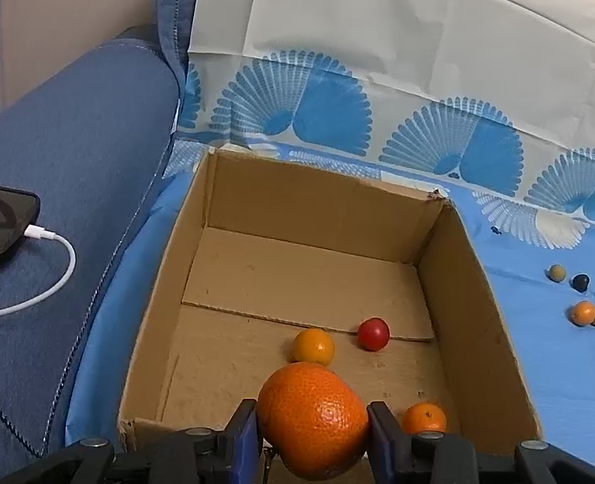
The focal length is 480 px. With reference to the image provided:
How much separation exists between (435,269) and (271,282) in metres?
0.187

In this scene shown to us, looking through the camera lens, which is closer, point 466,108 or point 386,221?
point 386,221

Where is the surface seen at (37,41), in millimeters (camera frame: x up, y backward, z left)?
(454, -881, 571)

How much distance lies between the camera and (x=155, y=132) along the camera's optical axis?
60.9 centimetres

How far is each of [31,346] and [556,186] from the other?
89.3 cm

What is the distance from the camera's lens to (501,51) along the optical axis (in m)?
0.730

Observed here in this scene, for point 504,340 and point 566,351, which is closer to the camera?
point 504,340

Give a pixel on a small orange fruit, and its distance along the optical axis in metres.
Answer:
[313,346], 0.419 metres

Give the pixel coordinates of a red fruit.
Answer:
[373, 333]

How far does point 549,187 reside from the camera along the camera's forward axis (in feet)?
2.739

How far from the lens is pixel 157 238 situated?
22.68 inches

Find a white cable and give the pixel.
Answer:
(26, 304)

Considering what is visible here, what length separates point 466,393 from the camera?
0.402 meters

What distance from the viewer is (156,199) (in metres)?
0.639

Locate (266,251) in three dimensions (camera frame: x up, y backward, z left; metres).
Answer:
(-0.011, -0.548, 0.036)

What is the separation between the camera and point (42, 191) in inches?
14.41

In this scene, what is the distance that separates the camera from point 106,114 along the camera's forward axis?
1.692ft

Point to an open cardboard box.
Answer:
(481,316)

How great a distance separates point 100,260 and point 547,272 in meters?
0.627

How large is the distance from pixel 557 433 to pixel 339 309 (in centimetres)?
28.4
